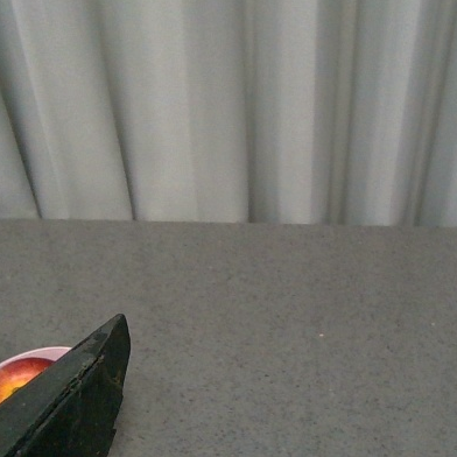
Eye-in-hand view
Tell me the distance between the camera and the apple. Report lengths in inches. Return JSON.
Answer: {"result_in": 14.6}
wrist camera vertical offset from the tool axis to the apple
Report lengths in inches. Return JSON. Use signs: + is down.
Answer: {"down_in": 8.7}
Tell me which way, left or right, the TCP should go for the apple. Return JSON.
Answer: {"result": "left"}
